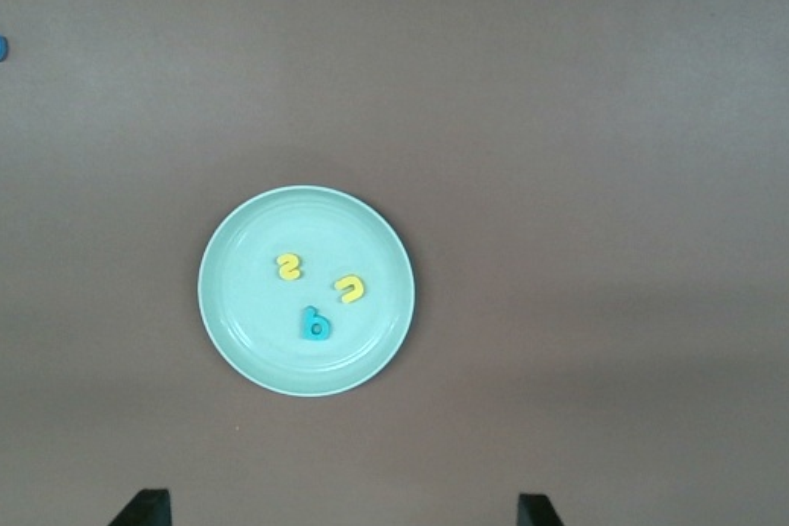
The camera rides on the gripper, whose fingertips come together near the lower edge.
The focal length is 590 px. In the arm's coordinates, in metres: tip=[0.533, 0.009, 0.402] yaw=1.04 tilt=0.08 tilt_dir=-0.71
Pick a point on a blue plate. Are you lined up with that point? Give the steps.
Blue plate: pixel (278, 320)
Going straight down, the gripper lands at: (378, 276)
Error right in the picture ~ -0.096 m
Error up in the picture ~ -0.042 m
Picture right, in the arm's axes = (cos(yaw), sin(yaw)) = (cos(1.04), sin(1.04)) = (0.506, 0.862)
Picture up, in the arm's axes = (-sin(yaw), cos(yaw)) = (-0.862, 0.506)
Move = error right * picture right + error up * picture up = -0.096 * (0.506, 0.862) + (-0.042) * (-0.862, 0.506) = (-0.012, -0.104) m
Target = tip + move = (0.533, 0.009) + (-0.012, -0.104) = (0.521, -0.095) m
Distance to move = sqrt((-0.012)**2 + (-0.104)**2) = 0.105 m
Lined up (within 0.02 m)? 0.105 >= 0.02, so no
